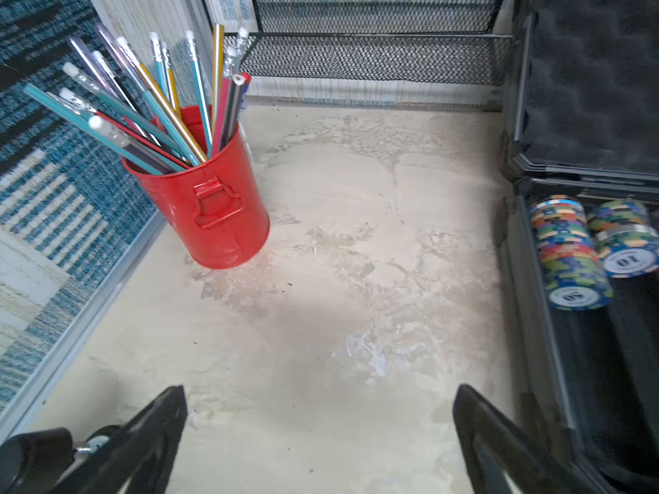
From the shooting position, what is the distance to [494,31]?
0.342 m

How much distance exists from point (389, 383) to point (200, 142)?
0.251 metres

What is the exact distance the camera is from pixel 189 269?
0.920 ft

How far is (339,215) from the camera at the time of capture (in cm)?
30.5

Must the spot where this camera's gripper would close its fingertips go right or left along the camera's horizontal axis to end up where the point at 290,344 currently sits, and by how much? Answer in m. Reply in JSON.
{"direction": "left", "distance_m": 0.029}

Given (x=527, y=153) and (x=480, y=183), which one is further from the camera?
(x=480, y=183)

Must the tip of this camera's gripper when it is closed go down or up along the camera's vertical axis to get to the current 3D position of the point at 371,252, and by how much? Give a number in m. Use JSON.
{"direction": "up", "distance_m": 0.043}

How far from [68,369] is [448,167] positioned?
42.6 centimetres

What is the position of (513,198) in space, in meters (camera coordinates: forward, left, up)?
(0.239, -0.156, 0.039)

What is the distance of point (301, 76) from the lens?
12.74 inches

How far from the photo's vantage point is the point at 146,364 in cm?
23.0

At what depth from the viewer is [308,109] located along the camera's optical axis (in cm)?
43.4

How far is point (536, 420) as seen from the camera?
170 mm

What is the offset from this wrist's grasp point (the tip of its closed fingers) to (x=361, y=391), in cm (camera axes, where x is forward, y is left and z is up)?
(11.1, -2.6, -5.1)

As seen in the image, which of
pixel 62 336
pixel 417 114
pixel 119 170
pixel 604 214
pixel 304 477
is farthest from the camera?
pixel 417 114

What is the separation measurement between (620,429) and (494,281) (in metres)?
0.109

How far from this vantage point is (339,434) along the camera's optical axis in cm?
19.3

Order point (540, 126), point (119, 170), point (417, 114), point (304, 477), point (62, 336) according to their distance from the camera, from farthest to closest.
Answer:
point (417, 114) > point (119, 170) > point (62, 336) > point (540, 126) > point (304, 477)

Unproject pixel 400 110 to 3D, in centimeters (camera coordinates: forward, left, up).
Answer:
(41.4, -10.5, 19.2)

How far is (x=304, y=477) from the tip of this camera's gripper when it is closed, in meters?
0.125

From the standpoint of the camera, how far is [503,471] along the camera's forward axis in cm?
8.3

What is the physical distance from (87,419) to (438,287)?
0.298 meters

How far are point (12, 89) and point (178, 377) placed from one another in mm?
277

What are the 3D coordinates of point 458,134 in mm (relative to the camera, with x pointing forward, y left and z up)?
(372, -171, 141)

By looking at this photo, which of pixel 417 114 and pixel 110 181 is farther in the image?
pixel 417 114

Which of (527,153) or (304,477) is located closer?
(304,477)

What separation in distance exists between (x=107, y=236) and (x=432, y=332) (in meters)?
0.380
